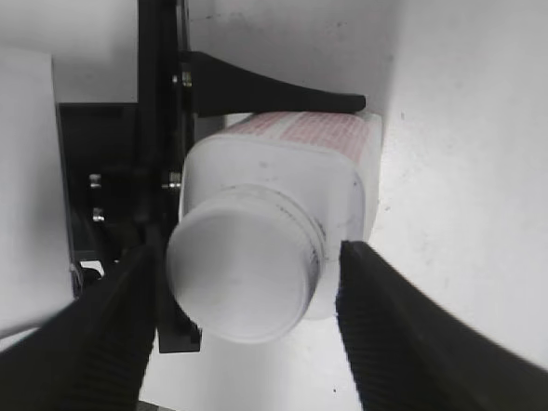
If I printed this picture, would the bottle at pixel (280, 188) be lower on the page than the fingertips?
no
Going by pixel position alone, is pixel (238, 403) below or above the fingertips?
below
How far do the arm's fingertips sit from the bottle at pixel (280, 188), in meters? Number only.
0.025
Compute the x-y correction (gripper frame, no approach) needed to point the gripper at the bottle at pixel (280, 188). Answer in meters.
0.009 right, 0.022 up
